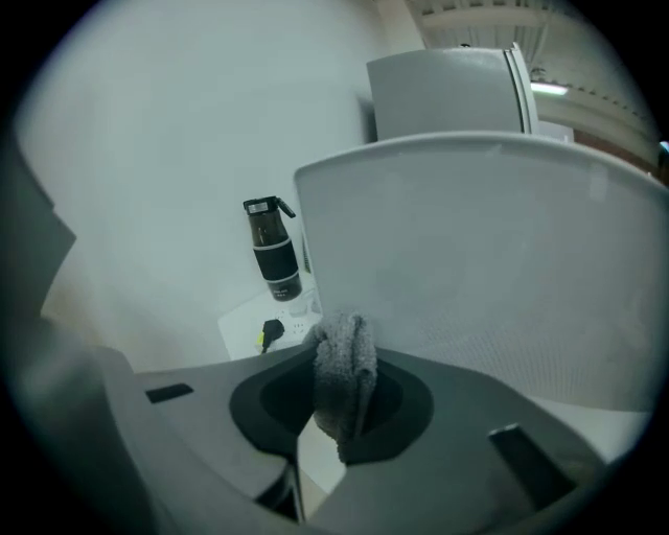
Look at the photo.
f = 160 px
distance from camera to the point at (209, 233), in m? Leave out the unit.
0.297
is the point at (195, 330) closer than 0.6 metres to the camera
Yes
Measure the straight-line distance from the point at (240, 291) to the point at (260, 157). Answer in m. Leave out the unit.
0.347
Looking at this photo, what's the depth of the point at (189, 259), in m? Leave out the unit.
0.273
